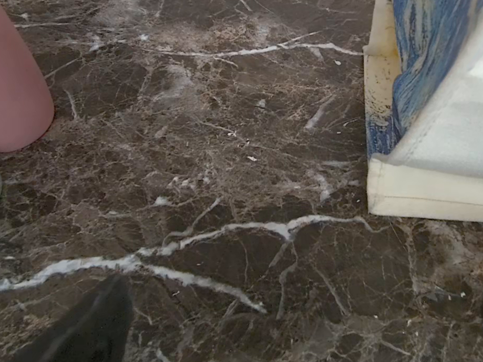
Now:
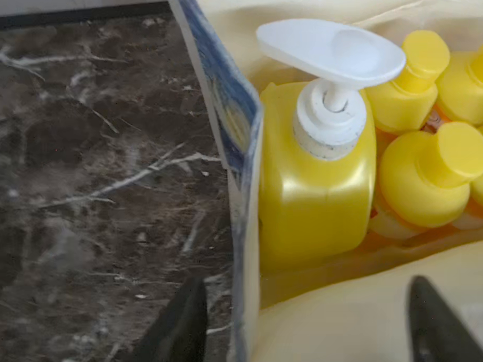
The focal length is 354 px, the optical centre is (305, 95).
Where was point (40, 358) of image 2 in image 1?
[134, 188]
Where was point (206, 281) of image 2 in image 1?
[329, 165]
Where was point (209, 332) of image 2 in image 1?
[327, 219]
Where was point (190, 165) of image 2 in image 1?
[322, 52]
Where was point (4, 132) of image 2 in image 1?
out of view
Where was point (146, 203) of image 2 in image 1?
[270, 74]
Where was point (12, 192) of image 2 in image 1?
[143, 36]
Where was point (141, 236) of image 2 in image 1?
[261, 102]
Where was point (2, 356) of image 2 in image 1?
[98, 174]
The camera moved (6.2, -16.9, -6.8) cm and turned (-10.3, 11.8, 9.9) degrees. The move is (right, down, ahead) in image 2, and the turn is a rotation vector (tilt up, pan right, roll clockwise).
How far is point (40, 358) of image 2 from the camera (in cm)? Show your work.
Match in image 1: (134, 188)
Lens distortion: small, but non-square pixels can throw off triangulation
Depth by eye: about 30.3 cm
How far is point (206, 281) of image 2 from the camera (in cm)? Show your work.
Match in image 1: (329, 165)
Lens distortion: small, but non-square pixels can throw off triangulation
Depth by eye: about 34.5 cm
